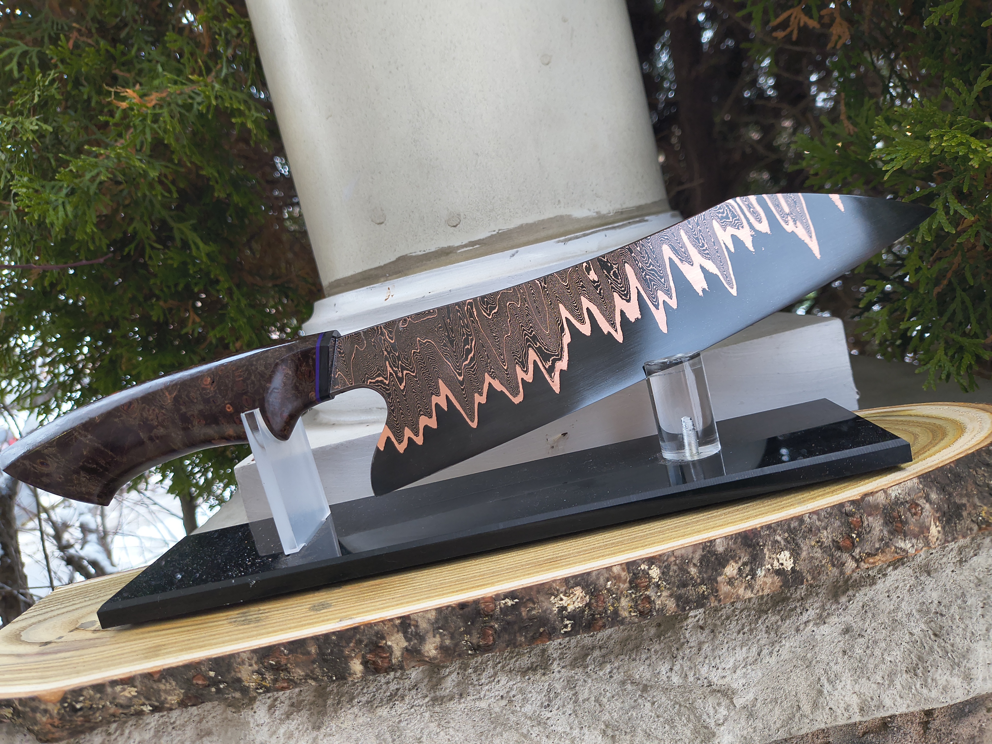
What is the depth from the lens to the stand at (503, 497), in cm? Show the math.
Opposite edges: (109, 597), (887, 434)
Physical size parallel to the image plane: about 31.0 cm
Size in the image = sqrt((887 - 109)^2 + (597 - 434)^2) = 795 px
Focal length: about 720 px
Distance = focal length * physical size / size in the image = 720 * 31.0 / 795 = 28.1 cm
